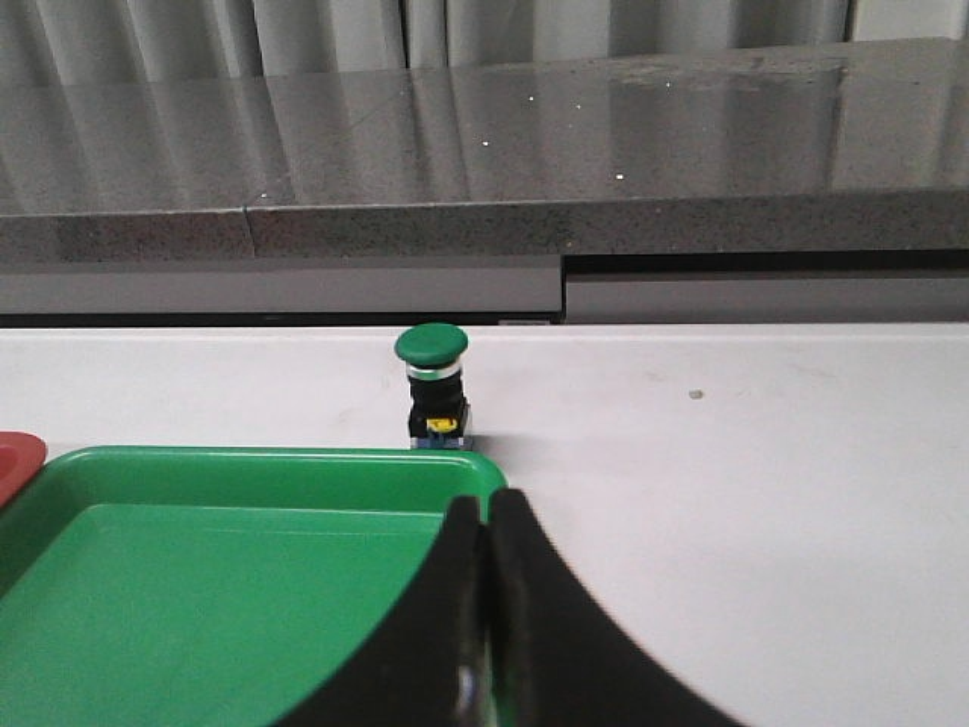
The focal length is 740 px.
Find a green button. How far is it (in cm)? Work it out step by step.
Pixel: (429, 344)
Edges: (395, 345), (467, 345)
Apparent span = 467 - 395 = 72 px
Real span ≈ 3.7 cm
Depth = focal length · real span / apparent span = 740 · 3.7 / 72 = 38.0 cm
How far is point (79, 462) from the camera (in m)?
0.41
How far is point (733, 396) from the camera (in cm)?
46.1
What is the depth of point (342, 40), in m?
1.14
